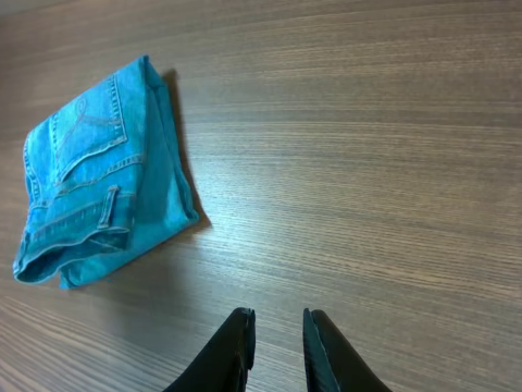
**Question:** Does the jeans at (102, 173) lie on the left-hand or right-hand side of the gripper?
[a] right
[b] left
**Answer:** [b]

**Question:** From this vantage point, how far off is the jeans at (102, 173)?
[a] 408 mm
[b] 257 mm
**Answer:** [a]

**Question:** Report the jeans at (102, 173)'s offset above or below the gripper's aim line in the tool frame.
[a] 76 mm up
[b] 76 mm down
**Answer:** [b]

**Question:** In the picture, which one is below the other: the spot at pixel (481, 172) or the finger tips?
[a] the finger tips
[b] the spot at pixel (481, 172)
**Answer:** [a]

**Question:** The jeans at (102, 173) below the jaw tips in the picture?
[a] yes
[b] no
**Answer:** [b]

